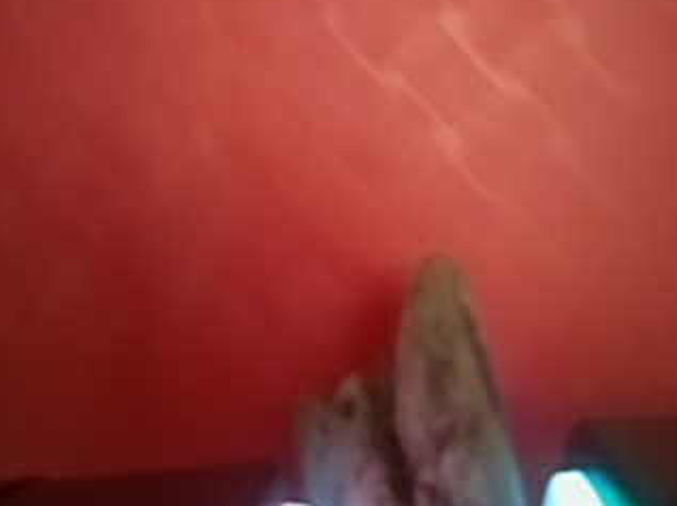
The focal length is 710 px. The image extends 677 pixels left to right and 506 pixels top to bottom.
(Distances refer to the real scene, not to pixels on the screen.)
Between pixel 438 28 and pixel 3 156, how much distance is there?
5.1cm

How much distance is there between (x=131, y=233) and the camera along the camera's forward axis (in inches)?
3.23

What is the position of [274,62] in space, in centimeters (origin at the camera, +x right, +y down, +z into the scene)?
(-0.7, -2.1, 8.1)

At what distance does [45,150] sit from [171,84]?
0.62 inches

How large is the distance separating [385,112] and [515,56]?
1.7 cm

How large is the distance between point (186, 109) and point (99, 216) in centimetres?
1.5

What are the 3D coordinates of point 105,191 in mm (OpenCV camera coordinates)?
(-26, -7, 82)

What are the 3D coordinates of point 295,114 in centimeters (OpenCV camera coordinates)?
(-0.5, -1.6, 8.1)

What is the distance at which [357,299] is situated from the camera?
8.2 cm

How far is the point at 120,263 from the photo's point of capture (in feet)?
0.270

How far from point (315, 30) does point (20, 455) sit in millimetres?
59

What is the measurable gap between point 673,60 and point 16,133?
0.250 feet

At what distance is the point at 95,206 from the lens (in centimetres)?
8.2

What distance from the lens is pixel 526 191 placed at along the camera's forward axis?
0.266 feet

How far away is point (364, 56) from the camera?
81 millimetres

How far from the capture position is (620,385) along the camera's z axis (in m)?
0.082

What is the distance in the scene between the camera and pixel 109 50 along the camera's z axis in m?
0.081

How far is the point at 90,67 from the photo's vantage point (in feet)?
0.266
